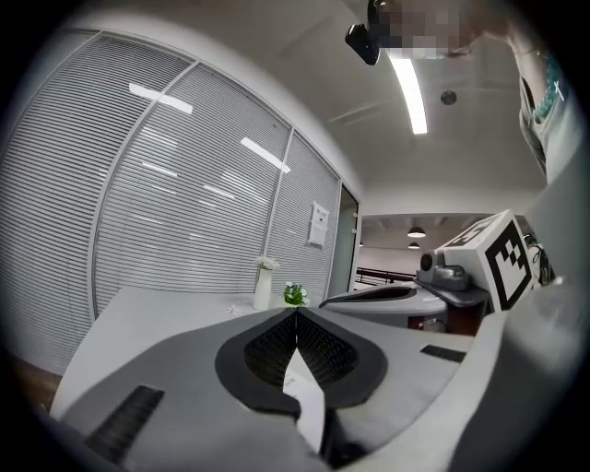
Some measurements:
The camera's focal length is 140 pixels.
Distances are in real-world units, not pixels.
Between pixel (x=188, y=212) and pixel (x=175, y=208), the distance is 8.1 cm.
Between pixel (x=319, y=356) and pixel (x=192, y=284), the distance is 96.7 cm.
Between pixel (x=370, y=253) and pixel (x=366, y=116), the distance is 475.7 cm.
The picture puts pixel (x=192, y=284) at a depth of 73.4 cm.
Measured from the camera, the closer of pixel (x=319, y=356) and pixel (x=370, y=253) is pixel (x=319, y=356).
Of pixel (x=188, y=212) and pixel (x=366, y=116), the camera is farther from pixel (x=366, y=116).
